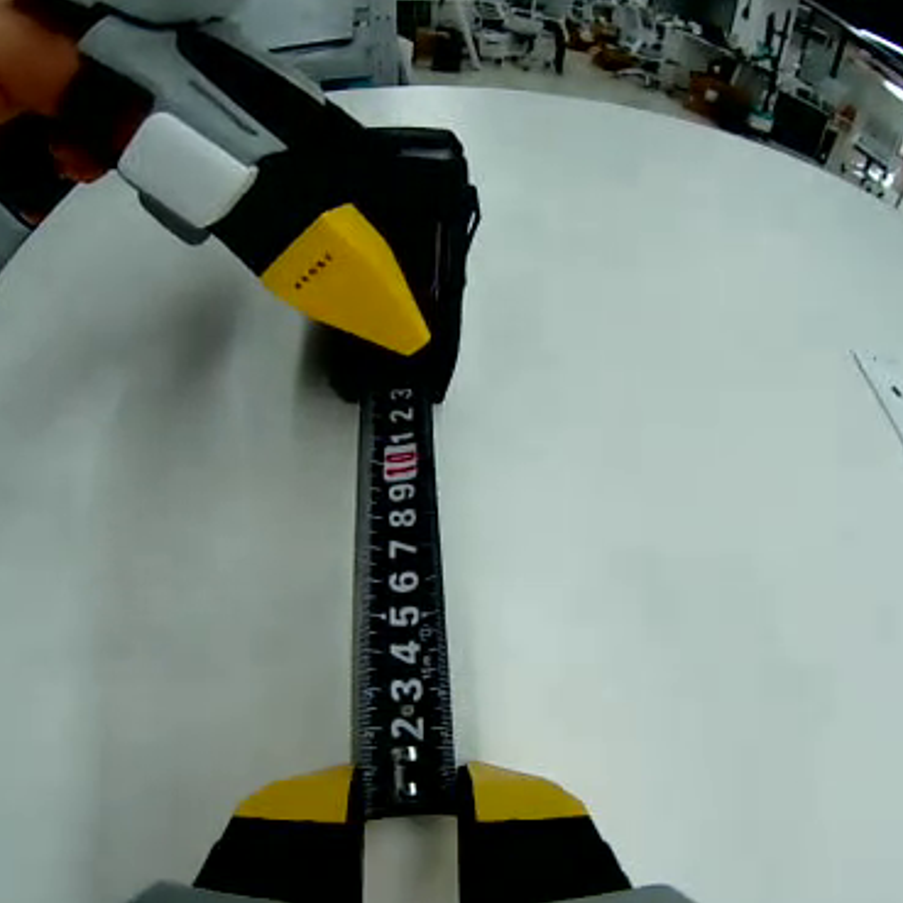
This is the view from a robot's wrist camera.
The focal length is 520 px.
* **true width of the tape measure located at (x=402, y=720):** 2.3 centimetres.
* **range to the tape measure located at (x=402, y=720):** 11.6 centimetres.
